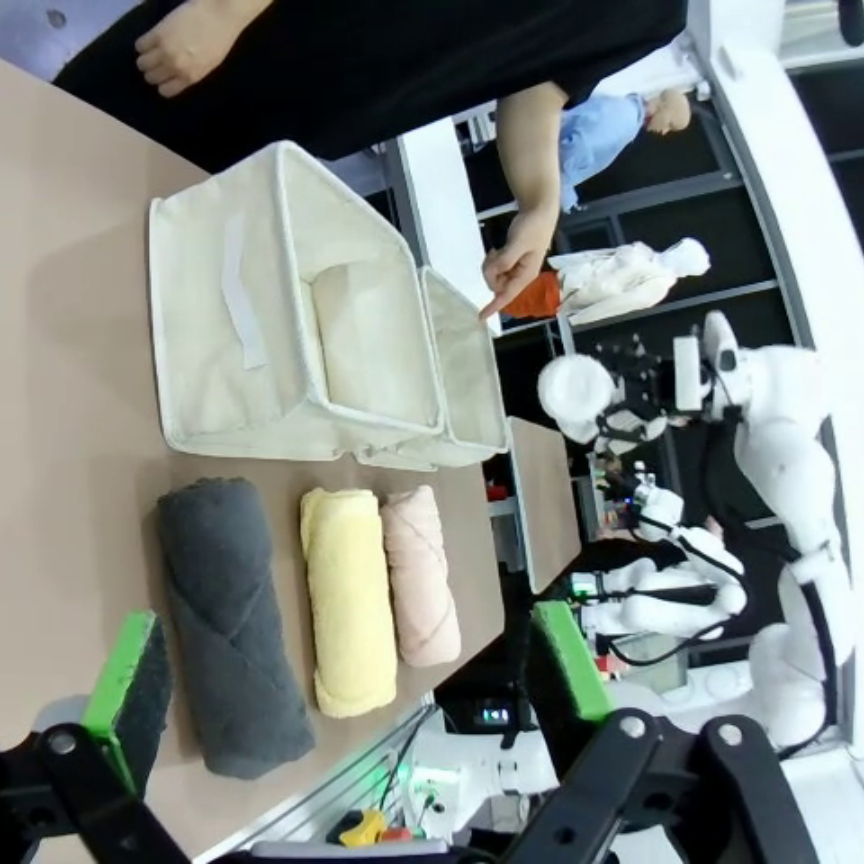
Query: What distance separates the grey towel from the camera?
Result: ~41.5 centimetres
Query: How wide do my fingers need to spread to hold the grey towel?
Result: ~7.4 centimetres
